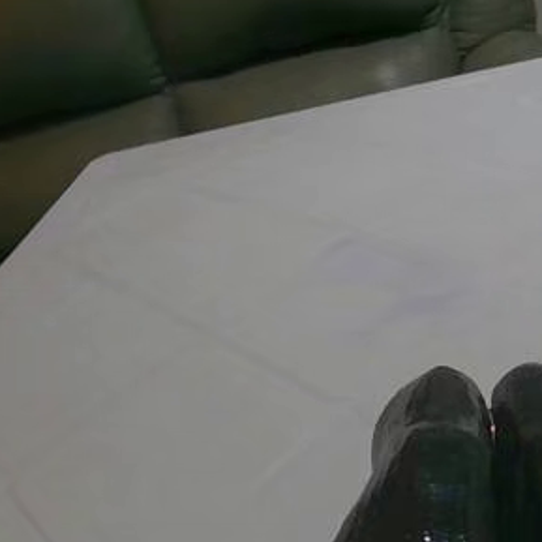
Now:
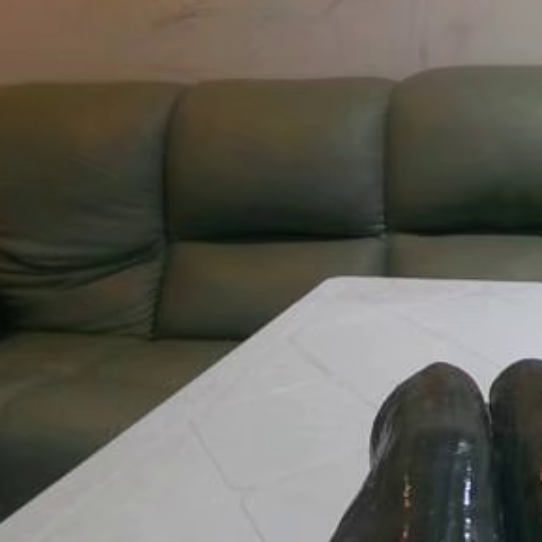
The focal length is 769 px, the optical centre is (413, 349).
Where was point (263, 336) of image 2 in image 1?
[22, 255]
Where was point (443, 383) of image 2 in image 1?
on the gripper
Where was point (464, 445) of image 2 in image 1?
on the gripper
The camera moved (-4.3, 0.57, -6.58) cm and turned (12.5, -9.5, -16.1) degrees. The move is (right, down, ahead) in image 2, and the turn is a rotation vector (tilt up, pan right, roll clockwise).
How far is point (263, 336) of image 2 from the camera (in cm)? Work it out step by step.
In image 1: (22, 255)
Lens distortion: small
Corrected for the turn = (22, 255) rotated by (-12.5, 9.5, 16.1) degrees = (190, 343)
Parallax in x = 190 - 263 = -73 px
Pixels from centre = 190 - 413 = -223 px
Depth = (focal length · move right - pixels from centre · move ahead) / parallax = (769 · (-4.3) - (-223) · (-6.58)) / (-73) = (-3306.7 - 1467.34) / (-73) = -4774.04 / (-73) = 65.4 cm
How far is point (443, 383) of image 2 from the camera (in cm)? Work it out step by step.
In image 1: it moves with the camera, so can't triangulate
Estimated depth ≈ 9.2 cm
